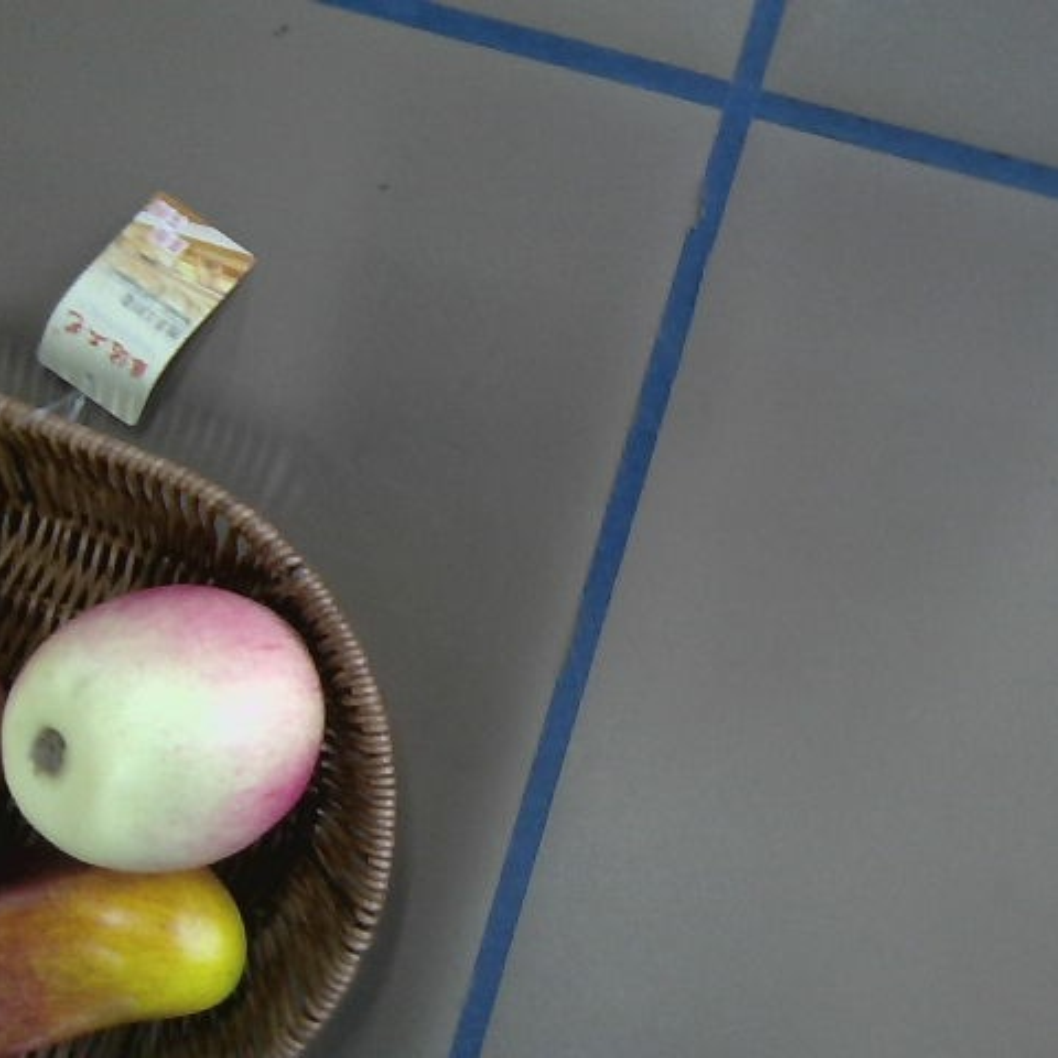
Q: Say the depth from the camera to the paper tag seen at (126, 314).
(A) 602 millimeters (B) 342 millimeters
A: (B) 342 millimeters
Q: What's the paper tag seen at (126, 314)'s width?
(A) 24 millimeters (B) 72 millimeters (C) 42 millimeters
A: (C) 42 millimeters
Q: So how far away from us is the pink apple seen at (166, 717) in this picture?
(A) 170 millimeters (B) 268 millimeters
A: (B) 268 millimeters
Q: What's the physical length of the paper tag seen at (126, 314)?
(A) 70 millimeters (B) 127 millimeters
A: (A) 70 millimeters
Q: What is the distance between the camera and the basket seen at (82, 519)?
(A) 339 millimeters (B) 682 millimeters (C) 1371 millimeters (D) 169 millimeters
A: (A) 339 millimeters
